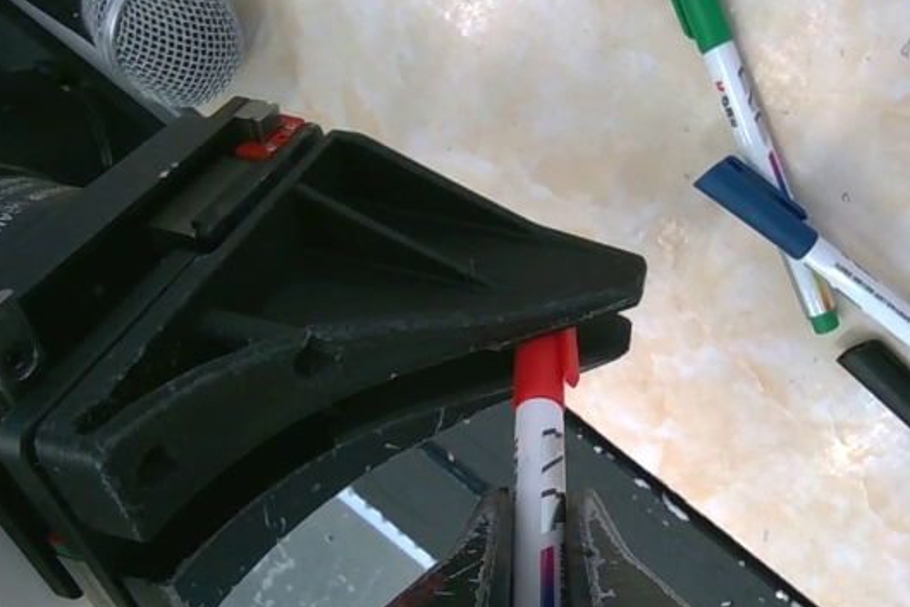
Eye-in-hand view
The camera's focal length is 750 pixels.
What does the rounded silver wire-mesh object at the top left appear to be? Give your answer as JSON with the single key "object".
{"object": "microphone head"}
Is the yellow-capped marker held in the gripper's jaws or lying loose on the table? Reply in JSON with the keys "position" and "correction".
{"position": "held in the gripper's jaws", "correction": "The held marker's cap is red, not yellow."}
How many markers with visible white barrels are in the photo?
Three markers
